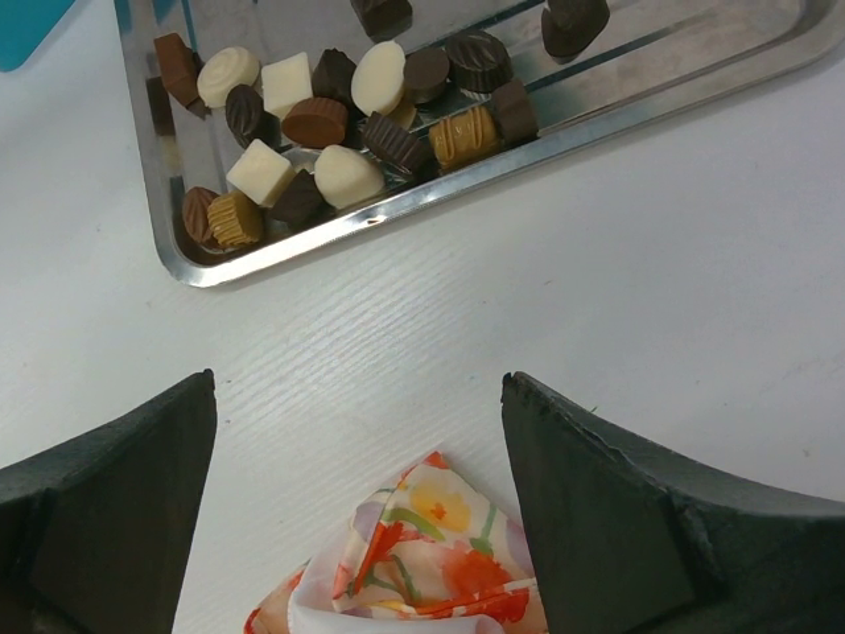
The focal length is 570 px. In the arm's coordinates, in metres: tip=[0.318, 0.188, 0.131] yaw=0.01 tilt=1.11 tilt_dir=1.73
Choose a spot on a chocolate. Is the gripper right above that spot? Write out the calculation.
Chocolate: pixel (479, 62)
Where the gripper would land: (436, 405)
Offset right in the image ≈ 0.029 m
Offset up in the image ≈ 0.160 m
Image right, in the arm's axes = (cos(yaw), sin(yaw)) = (cos(0.01), sin(0.01)) = (1.000, 0.010)
Image up, in the arm's axes = (-sin(yaw), cos(yaw)) = (-0.010, 1.000)
Move = offset right * image right + offset up * image up = 0.029 * (1.000, 0.010) + 0.160 * (-0.010, 1.000) = (0.027, 0.160) m
Target = tip + move = (0.318, 0.188) + (0.027, 0.160) = (0.345, 0.348) m
Length of the move = sqrt(0.027^2 + 0.160^2) = 0.162 m
Lined up (within 0.02 m)? 0.162 >= 0.02, so no
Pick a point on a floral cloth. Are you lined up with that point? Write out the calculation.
Floral cloth: pixel (433, 562)
Where the gripper would land: (436, 405)
Offset right in the image ≈ 0.000 m
Offset up in the image ≈ -0.066 m
Image right, in the arm's axes = (cos(yaw), sin(yaw)) = (cos(0.01), sin(0.01)) = (1.000, 0.010)
Image up, in the arm's axes = (-sin(yaw), cos(yaw)) = (-0.010, 1.000)
Move = offset right * image right + offset up * image up = 0.000 * (1.000, 0.010) + (-0.066) * (-0.010, 1.000) = (0.001, -0.066) m
Target = tip + move = (0.318, 0.188) + (0.001, -0.066) = (0.319, 0.122) m
Length of the move = sqrt(0.001^2 + (-0.066)^2) = 0.066 m
Lined up (within 0.02 m)? 0.066 >= 0.02, so no
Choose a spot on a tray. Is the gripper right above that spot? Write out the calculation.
Tray: pixel (681, 52)
Where the gripper would land: (436, 405)
Offset right in the image ≈ 0.118 m
Offset up in the image ≈ 0.157 m
Image right, in the arm's axes = (cos(yaw), sin(yaw)) = (cos(0.01), sin(0.01)) = (1.000, 0.010)
Image up, in the arm's axes = (-sin(yaw), cos(yaw)) = (-0.010, 1.000)
Move = offset right * image right + offset up * image up = 0.118 * (1.000, 0.010) + 0.157 * (-0.010, 1.000) = (0.116, 0.158) m
Target = tip + move = (0.318, 0.188) + (0.116, 0.158) = (0.434, 0.346) m
Length of the move = sqrt(0.116^2 + 0.158^2) = 0.196 m
Lined up (within 0.02 m)? 0.196 >= 0.02, so no
